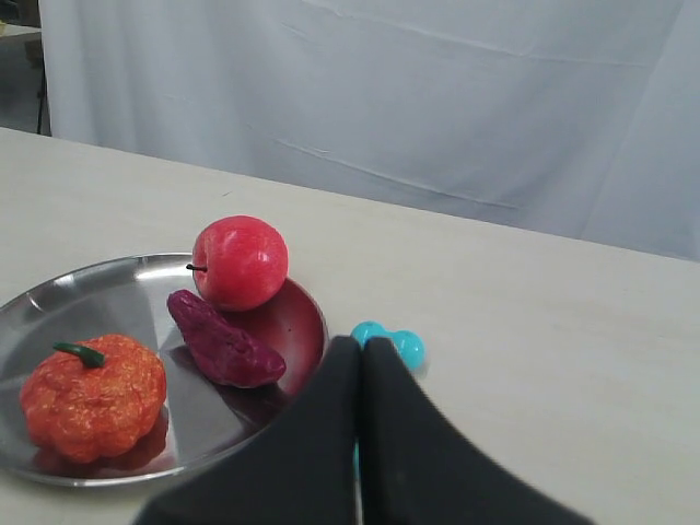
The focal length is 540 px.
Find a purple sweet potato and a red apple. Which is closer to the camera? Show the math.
Purple sweet potato: pixel (230, 356), depth ≈ 37.9 cm
Red apple: pixel (238, 265), depth ≈ 43.2 cm
Compare the depths: 37.9 < 43.2
Closer: purple sweet potato
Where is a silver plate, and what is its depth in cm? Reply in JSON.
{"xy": [117, 295], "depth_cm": 47.0}
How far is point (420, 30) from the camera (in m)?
0.937
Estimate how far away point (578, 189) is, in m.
0.921
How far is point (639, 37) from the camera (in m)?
0.799
